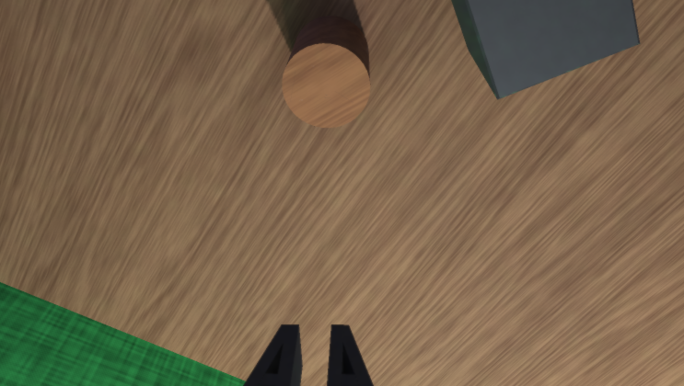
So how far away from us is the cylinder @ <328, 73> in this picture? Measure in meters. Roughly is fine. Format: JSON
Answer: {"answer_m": 0.19}
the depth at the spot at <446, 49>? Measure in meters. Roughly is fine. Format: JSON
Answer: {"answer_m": 0.22}
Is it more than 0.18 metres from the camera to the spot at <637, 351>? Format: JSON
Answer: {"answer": true}
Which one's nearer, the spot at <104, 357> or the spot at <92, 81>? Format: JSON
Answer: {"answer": "spot at <92, 81>"}
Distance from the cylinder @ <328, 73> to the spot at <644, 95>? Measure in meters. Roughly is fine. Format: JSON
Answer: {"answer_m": 0.14}
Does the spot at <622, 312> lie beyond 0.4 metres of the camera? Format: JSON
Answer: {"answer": false}
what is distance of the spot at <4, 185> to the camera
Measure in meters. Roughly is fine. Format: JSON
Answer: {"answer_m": 0.26}
